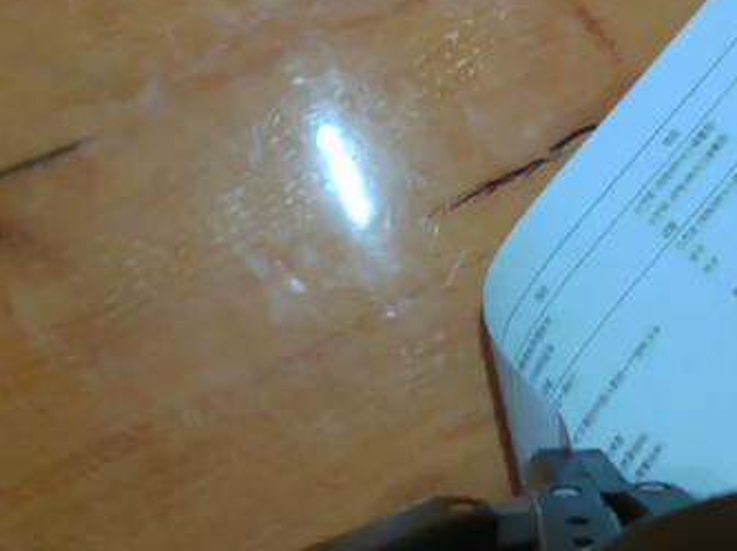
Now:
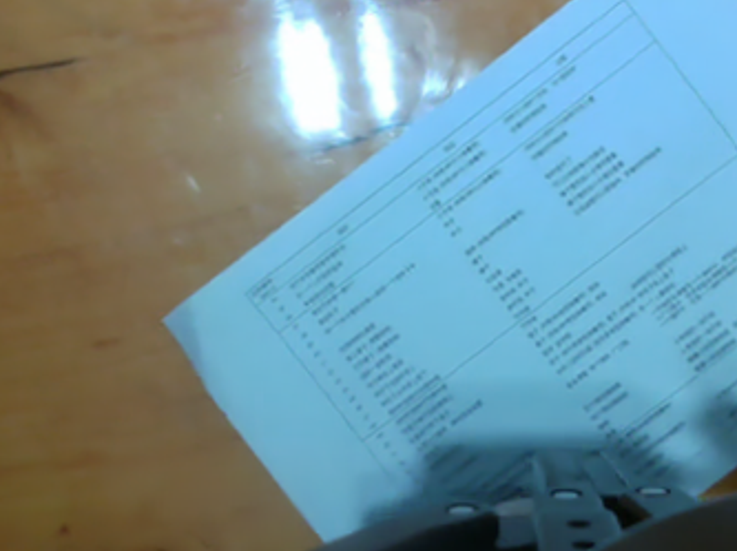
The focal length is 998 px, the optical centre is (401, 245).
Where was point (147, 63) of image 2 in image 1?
[192, 121]
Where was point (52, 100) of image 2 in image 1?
[57, 209]
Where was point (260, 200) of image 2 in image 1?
[407, 289]
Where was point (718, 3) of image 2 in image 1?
out of view
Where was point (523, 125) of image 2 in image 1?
out of view
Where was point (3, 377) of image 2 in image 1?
out of view
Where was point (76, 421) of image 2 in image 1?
out of view
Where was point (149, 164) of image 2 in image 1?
[226, 273]
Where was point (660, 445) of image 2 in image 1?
out of view
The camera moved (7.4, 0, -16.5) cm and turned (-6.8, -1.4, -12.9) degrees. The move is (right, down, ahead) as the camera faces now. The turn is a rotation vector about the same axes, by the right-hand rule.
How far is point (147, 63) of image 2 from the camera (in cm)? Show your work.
Match in image 1: (192, 121)
Lens distortion: small
With the camera's turn undone = (192, 121) rotated by (6.8, 1.4, 12.9) degrees = (259, -42)
Parallax in x = 259 − 147 = 112 px
Pixels from centre = 259 − 401 = -142 px
Depth = (focal length × move right − pixels from centre × move ahead) ÷ parallax = (998 × 7.4 − (-142) × (-16.5)) ÷ 112 = (7385.2 − 2343) ÷ 112 = 5042.2 ÷ 112 = 45.0 cm
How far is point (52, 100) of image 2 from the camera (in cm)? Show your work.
Match in image 1: (57, 209)
Lens distortion: small
With the camera's turn undone = (57, 209) rotated by (6.8, 1.4, 12.9) degrees = (109, 17)
Parallax in y = 17 − 100 = -83 px
Pixels from centre = 17 − 245 = -228 px
Depth = (focal length × move down − pixels from centre × move ahead) ÷ parallax = (998 × 0 − (-228) × (-16.5)) ÷ (-83) = (0 − 3762) ÷ (-83) = -3762 ÷ (-83) = 45.3 cm
